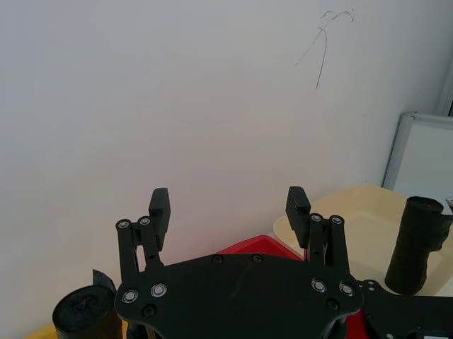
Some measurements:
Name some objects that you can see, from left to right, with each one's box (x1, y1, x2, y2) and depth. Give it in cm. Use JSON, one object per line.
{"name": "black cylinder", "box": [52, 285, 122, 339], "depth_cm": 22.0}
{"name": "beige plastic tray", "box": [273, 186, 453, 297], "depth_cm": 67.5}
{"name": "whiteboard", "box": [384, 113, 453, 208], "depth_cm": 82.9}
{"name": "black cylinder", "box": [385, 196, 453, 295], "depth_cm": 39.9}

